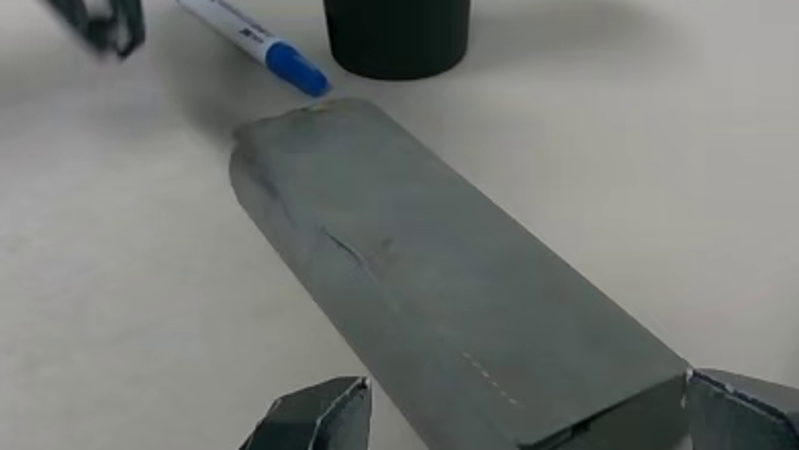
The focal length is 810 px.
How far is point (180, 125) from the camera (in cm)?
29.1
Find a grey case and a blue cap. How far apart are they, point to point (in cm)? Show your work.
Grey case: pixel (540, 393), depth: about 16.3 cm
Blue cap: pixel (287, 62), depth: about 30.8 cm
Gap across the image: about 13.7 cm
Depth gap = 30.8 - 16.3 = 14.5 cm
Straight-line distance = sqrt(gap across the image^2 + depth gap^2) = sqrt(13.7^2 + 14.5^2) = 19.9 cm
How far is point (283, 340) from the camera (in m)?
0.21
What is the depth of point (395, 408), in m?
0.20
